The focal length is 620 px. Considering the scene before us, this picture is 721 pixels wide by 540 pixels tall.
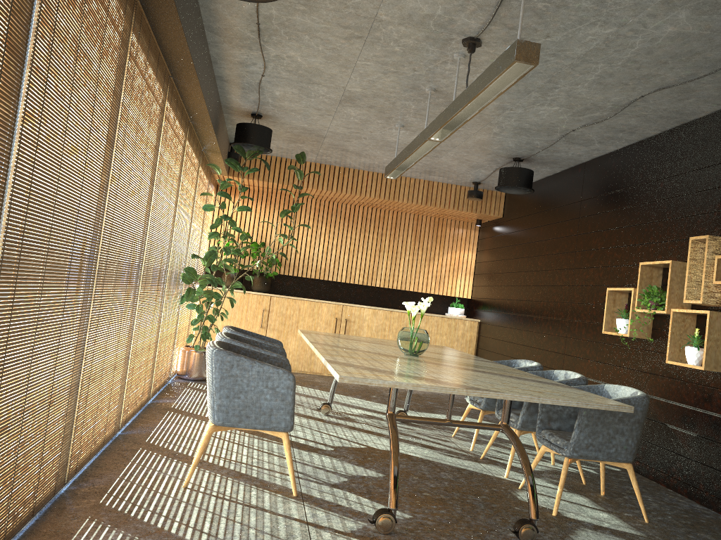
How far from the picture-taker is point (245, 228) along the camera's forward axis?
36.4ft

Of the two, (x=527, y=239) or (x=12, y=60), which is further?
(x=527, y=239)

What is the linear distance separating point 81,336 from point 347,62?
340 centimetres

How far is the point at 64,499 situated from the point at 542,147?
631cm

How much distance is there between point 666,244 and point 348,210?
6189 mm

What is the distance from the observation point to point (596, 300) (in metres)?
7.36

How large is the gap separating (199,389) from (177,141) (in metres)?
3.20

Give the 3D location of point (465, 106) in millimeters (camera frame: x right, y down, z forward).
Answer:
(780, -1213, 4628)

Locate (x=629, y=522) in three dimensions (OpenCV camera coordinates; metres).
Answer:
(1.96, 1.84, 4.55)

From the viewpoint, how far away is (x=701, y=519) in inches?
191

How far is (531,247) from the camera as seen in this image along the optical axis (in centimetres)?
935

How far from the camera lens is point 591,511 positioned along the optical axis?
4.69 meters

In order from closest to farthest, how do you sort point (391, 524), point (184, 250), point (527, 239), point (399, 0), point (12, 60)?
point (12, 60), point (391, 524), point (399, 0), point (184, 250), point (527, 239)

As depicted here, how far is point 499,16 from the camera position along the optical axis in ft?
14.6

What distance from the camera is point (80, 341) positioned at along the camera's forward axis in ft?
12.1

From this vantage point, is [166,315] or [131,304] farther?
[166,315]

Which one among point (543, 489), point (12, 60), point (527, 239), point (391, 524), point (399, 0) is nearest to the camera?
point (12, 60)

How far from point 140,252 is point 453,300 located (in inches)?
303

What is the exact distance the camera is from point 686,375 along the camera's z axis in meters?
5.66

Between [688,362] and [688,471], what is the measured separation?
3.22 feet

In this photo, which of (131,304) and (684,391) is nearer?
(131,304)

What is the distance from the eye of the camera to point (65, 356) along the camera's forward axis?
11.3 ft

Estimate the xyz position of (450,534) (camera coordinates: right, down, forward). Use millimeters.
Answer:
(554, 1631, 3851)
